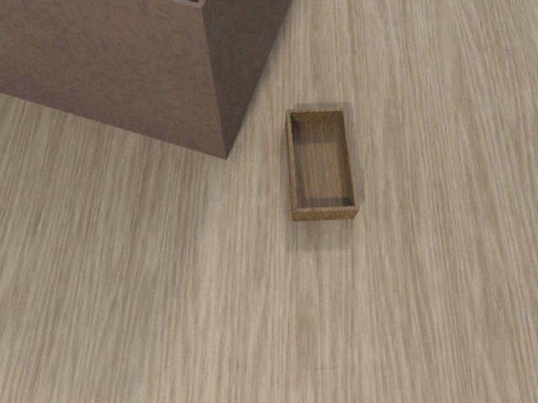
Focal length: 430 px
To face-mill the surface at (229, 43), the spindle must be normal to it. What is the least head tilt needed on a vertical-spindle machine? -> 90°.
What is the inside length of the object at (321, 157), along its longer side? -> 0.07 metres.
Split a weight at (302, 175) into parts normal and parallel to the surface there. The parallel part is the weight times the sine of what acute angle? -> 0°.
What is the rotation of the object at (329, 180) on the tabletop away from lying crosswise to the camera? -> 87°.
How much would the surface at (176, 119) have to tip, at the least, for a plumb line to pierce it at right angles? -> 90°.
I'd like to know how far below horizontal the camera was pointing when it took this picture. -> 69°.
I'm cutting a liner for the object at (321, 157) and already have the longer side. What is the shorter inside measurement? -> 0.04 metres.
